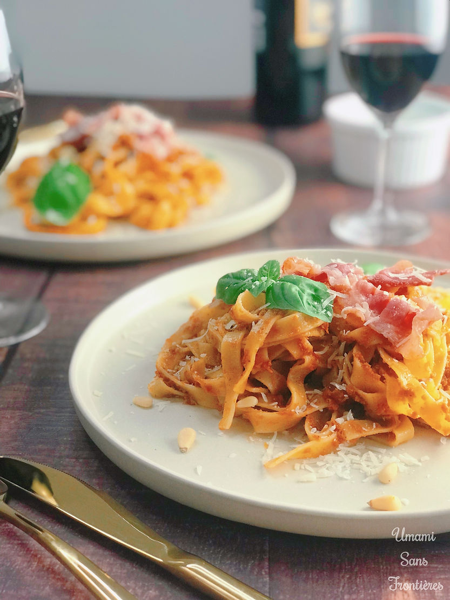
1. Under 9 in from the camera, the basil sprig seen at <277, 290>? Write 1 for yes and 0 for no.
0
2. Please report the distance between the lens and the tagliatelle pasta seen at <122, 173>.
31.9 in
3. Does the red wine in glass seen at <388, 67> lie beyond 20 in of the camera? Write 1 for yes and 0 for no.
1
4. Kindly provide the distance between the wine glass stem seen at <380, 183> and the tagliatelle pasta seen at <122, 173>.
7.5 in
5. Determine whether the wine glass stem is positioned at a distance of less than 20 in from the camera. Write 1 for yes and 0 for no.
0
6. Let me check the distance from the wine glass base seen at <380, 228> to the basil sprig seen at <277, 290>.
10.8 in
